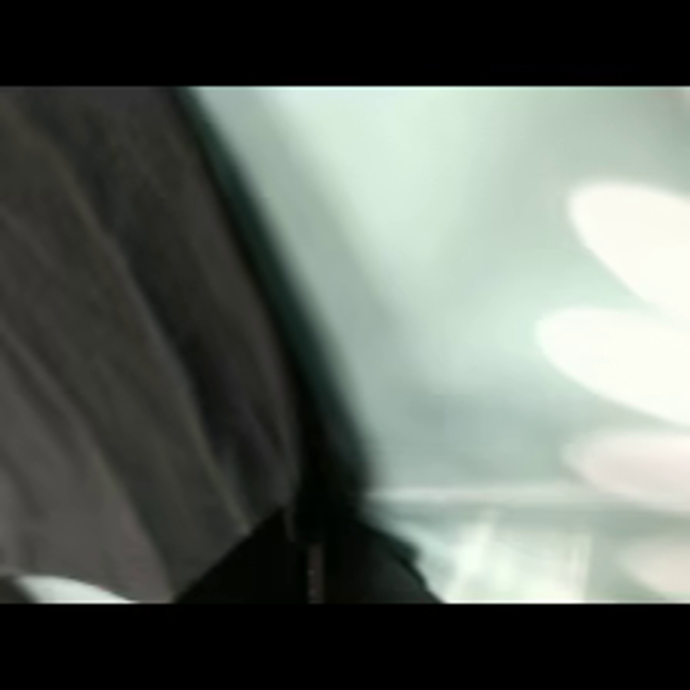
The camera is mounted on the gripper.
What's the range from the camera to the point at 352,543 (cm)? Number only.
16.0

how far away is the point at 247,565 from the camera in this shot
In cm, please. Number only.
14.7

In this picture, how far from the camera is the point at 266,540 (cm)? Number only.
16.1

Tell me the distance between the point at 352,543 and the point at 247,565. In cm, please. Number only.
2.6

